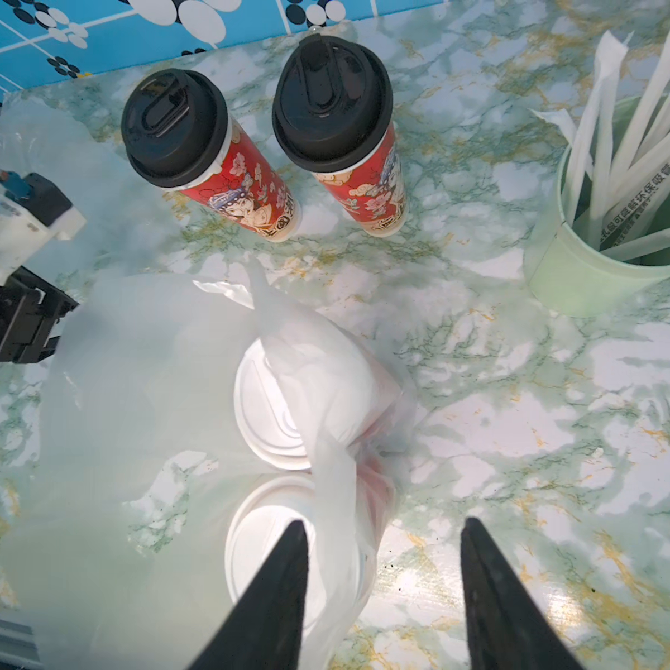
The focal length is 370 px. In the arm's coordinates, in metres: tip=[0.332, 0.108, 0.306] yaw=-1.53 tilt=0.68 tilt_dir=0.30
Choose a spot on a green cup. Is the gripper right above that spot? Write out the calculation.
Green cup: at (564, 271)
Going straight down, the gripper lands at: (433, 441)
Gap right in the picture ~ 0.103 m
Gap up in the picture ~ 0.122 m
Picture right, in the arm's axes = (cos(yaw), sin(yaw)) = (cos(-1.53), sin(-1.53)) = (0.041, -0.999)
Picture up, in the arm's axes = (-sin(yaw), cos(yaw)) = (0.999, 0.041)
Move = gap right * picture right + gap up * picture up = 0.103 * (0.041, -0.999) + 0.122 * (0.999, 0.041) = (0.126, -0.098) m
Goal = tip + move = (0.332, 0.108) + (0.126, -0.098) = (0.458, 0.010) m
Length of the move = sqrt(0.126**2 + (-0.098)**2) = 0.160 m
Lined up (within 0.02 m)? 0.160 >= 0.02, so no
